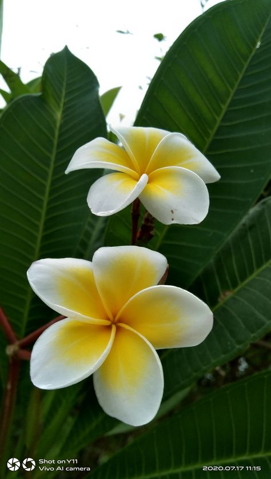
Prompt: For a 5 centimetres opening, is the flower petal at (130, 379) narrow enough?
Response: yes

Prompt: Let me know the depth of the flower petal at (130, 379). Measure in cm. Say it as you would aloud.
Response: twenty-one centimetres

Prompt: Does the plumeria flower at (113, 327) measure less than 4.5 centimetres from side to side?
Response: no

Prompt: Guess how far the reddish stem at (36, 333) is from the lens. Measure in cm. Say it as you would aloud.
Response: twenty-five centimetres

Prompt: From the flower petal at (130, 379), how far is the leaf midrib at (46, 196) in cm? Say it as you would aloud.
Response: thirteen centimetres

